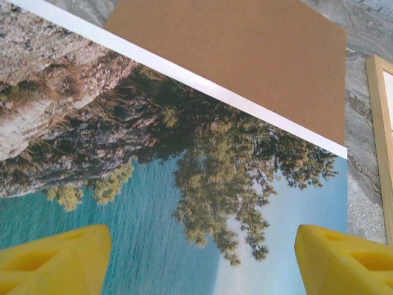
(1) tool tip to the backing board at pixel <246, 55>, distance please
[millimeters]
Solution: 244 mm.
